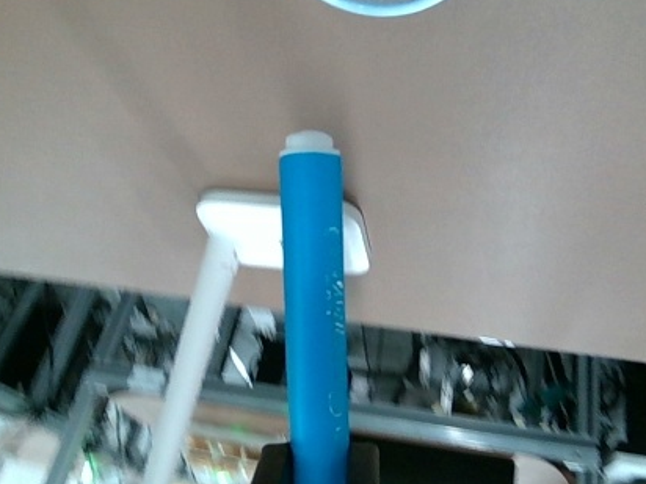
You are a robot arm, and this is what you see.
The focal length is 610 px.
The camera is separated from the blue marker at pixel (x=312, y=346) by 14.2 centimeters.
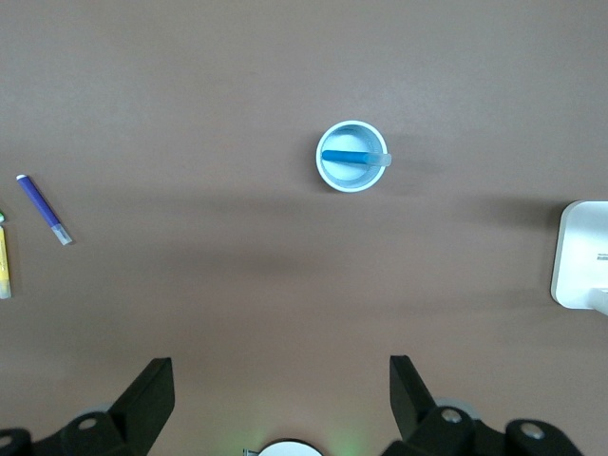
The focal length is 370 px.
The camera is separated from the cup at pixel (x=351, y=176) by 56.0 centimeters.
